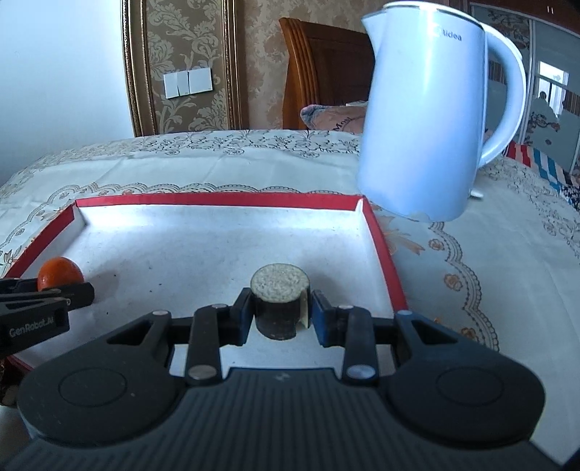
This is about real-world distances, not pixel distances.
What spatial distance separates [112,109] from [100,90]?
8.8 cm

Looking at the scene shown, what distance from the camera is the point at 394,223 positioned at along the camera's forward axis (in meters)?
0.264

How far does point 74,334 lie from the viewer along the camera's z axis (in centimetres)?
15.2

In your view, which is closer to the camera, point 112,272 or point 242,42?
point 112,272

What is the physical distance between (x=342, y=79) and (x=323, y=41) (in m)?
0.210

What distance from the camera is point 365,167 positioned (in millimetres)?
304

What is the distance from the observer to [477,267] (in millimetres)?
203

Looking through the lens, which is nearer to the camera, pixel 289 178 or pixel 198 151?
pixel 289 178

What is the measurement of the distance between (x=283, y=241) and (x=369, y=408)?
0.640ft

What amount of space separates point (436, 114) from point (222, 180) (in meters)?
0.270

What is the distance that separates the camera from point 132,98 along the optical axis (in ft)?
2.400

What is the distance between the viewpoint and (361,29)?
1.179 meters

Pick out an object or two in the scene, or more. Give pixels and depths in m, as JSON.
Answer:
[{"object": "pale blue kettle", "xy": [428, 120], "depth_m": 0.226}]

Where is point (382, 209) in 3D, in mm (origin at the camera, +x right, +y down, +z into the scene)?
(113, -21, 287)

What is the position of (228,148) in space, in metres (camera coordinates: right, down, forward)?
(-0.092, -0.142, 0.456)

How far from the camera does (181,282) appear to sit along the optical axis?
0.658ft

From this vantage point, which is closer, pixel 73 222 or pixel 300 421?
pixel 300 421

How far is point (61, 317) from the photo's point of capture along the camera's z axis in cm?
11.2
